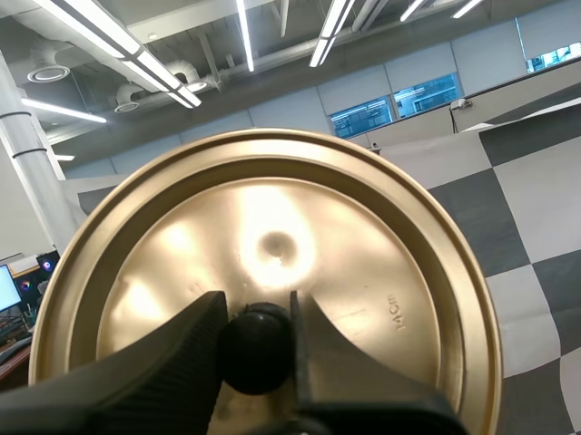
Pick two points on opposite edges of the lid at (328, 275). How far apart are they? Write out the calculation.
Real size ≈ 15.8 cm
Edges: (70, 245), (489, 294)
Size in pixels = √((489 - 70)² + (294 - 245)²) = 422 px
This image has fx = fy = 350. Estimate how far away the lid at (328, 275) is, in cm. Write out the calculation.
Distance from the camera = focal length · real size / size in pixels = 350 · 15.8 / 422 = 13.1 cm
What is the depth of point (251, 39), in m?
3.960
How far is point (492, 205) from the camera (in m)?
0.536
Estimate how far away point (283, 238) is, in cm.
14.5
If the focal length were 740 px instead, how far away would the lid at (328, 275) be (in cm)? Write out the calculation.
Distance from the camera = focal length · real size / size in pixels = 740 · 15.8 / 422 = 27.7 cm
